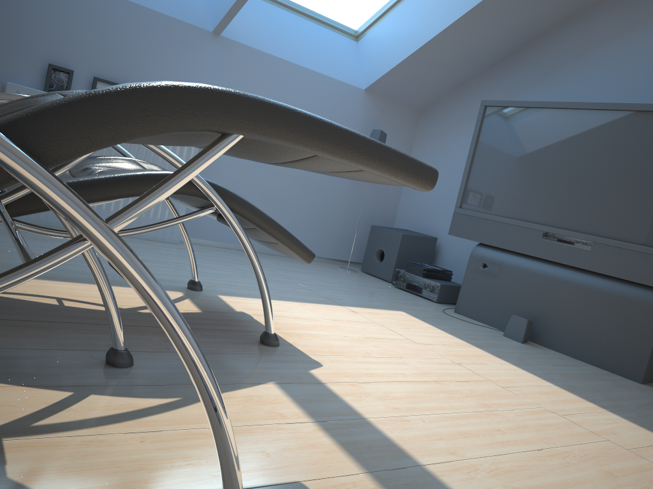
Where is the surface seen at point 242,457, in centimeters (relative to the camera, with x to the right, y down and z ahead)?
(-18, 46, 121)

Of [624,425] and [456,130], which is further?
[456,130]

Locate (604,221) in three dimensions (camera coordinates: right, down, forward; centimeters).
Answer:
(156, -13, 317)

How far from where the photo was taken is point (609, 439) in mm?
1892

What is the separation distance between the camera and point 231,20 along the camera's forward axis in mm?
4105

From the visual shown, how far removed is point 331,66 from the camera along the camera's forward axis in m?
4.61

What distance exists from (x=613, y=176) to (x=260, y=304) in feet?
6.83

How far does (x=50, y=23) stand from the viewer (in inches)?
134

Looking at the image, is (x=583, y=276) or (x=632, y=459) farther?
(x=583, y=276)

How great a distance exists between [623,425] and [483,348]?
0.85 metres

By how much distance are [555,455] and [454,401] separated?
370mm

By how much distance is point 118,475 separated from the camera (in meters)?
1.04

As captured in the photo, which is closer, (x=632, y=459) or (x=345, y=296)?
(x=632, y=459)

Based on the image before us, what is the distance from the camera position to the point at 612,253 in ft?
10.2

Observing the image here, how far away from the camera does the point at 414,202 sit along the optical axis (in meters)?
5.07

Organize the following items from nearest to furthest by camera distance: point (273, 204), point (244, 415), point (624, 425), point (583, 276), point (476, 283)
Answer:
1. point (244, 415)
2. point (624, 425)
3. point (583, 276)
4. point (476, 283)
5. point (273, 204)

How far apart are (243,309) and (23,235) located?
4.64 feet

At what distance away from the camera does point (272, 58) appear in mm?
4245

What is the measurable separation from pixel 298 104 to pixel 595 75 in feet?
7.01

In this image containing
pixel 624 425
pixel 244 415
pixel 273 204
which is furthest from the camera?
pixel 273 204

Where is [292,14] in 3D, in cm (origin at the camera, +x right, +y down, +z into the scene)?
(-27, -185, 453)

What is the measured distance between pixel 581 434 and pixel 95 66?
3375 millimetres

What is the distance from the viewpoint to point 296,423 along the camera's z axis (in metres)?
1.44
